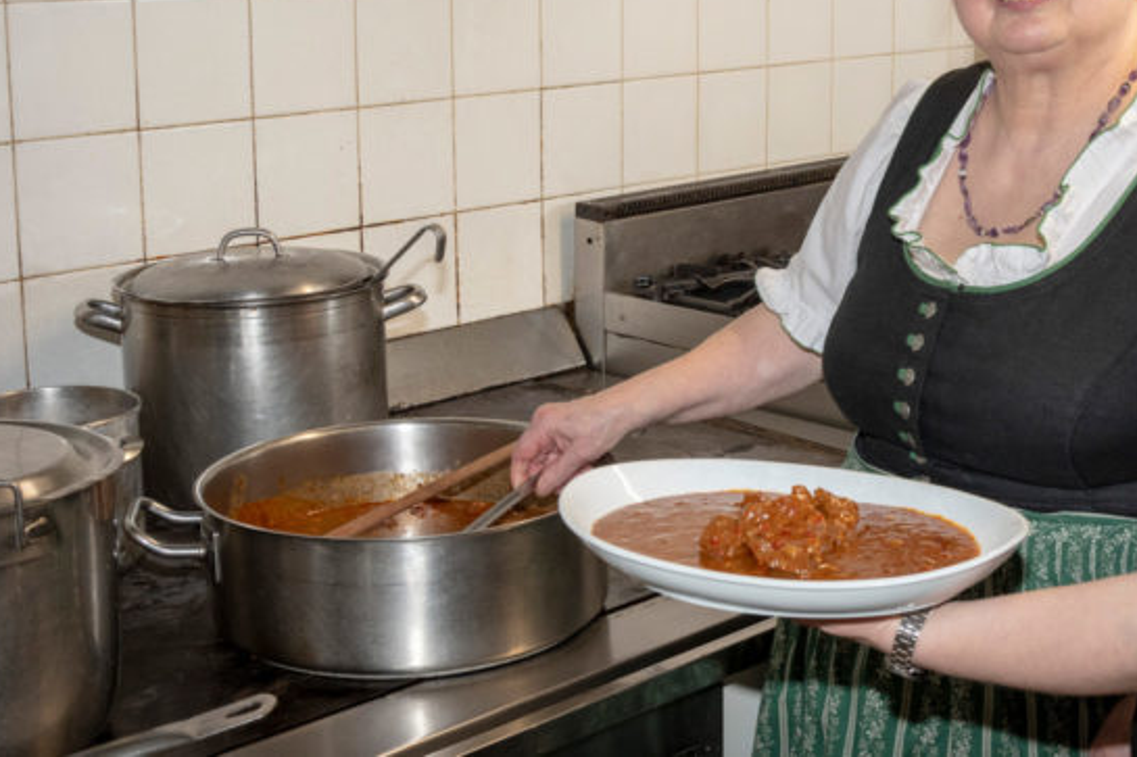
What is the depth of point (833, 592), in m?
1.25
